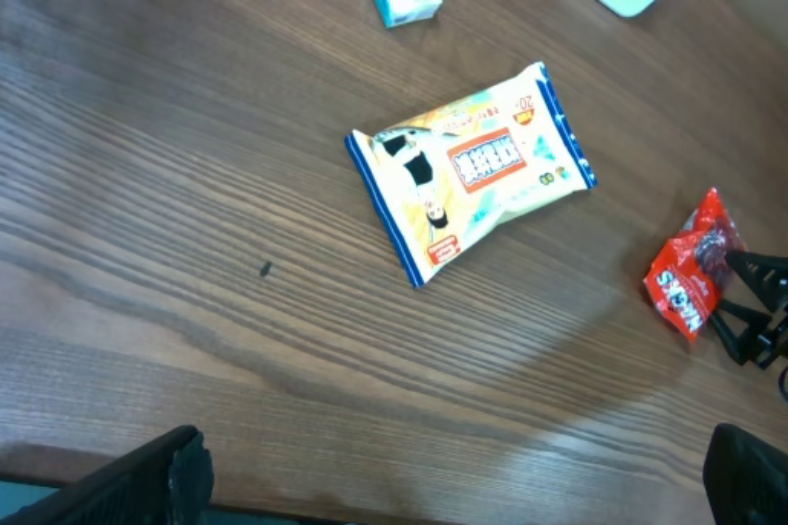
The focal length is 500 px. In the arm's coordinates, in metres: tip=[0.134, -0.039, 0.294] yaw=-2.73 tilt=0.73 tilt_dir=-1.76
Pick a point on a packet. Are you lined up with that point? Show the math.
Packet: at (479, 161)
Going straight down, the gripper lands at: (269, 365)
Error right in the image: about 0.161 m
Error up in the image: about 0.176 m
Image right, in the arm's axes = (cos(yaw), sin(yaw)) = (cos(-2.73), sin(-2.73)) = (-0.916, -0.400)
Image up, in the arm's axes = (-sin(yaw), cos(yaw)) = (0.400, -0.916)
Move = error right * image right + error up * image up = 0.161 * (-0.916, -0.400) + 0.176 * (0.400, -0.916) = (-0.077, -0.226) m
New position = tip + move = (0.134, -0.039) + (-0.077, -0.226) = (0.057, -0.265) m
Distance to move = sqrt((-0.077)^2 + (-0.226)^2) = 0.239 m
Lined up (within 0.02 m)? 0.239 >= 0.02, so no
